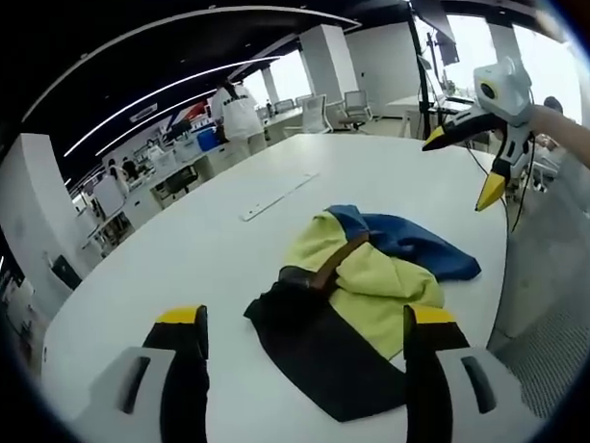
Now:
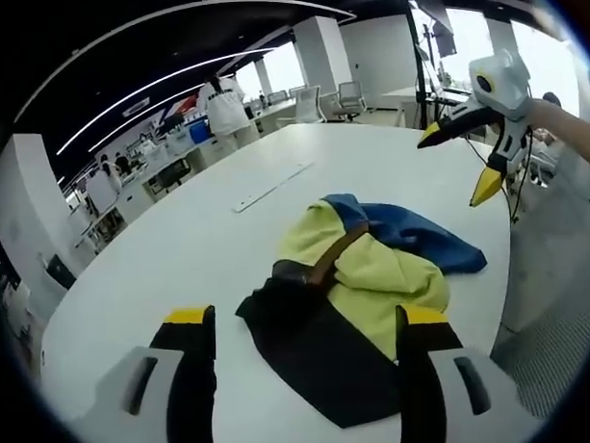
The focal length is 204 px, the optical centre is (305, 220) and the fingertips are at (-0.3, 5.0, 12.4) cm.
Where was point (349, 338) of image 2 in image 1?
[349, 339]
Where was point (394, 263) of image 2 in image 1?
[391, 270]
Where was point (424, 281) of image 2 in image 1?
[419, 287]
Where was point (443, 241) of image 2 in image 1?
[439, 249]
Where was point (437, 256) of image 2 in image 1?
[433, 264]
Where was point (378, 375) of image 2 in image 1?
[375, 373]
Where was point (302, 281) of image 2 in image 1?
[305, 285]
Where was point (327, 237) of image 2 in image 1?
[330, 245]
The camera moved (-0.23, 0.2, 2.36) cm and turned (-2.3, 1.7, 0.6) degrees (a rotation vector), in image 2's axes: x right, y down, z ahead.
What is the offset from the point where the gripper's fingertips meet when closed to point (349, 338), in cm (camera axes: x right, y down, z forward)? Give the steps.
In image 1: (349, 339)
Lens distortion: too large to triangulate
Depth by eye ≈ 20.3 cm
Right of the camera ≈ 5.1 cm
Down from the camera ≈ 13.6 cm
Offset = (right, down, depth) - fingertips = (5.1, 13.6, 20.3) - (-0.3, 5.0, 12.4) = (5.4, 8.6, 7.9) cm
Is that point where the fingertips would close? no
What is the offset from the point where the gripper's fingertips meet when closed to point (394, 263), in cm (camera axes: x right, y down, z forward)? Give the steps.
In image 1: (391, 270)
Lens distortion: small
Corrected for the turn = (391, 270) rotated by (2.3, -1.7, -0.6) degrees = (384, 260)
Disparity in x = 384 - 394 = -10 px
Pixels from centre = 384 - 305 = 79 px
Depth = (focal length × move right - pixels from centre × move ahead) / disparity = (204 × (-0.23) - 79 × 2.36) / (-10) = (-46.92 - 186.44) / (-10) = -233.36 / (-10) = 23.3 cm
Right of the camera ≈ 11.0 cm
Down from the camera ≈ 5.3 cm
Offset = (right, down, depth) - fingertips = (11.0, 5.3, 23.3) - (-0.3, 5.0, 12.4) = (11.3, 0.3, 10.9) cm
Is that point where the fingertips would close? no
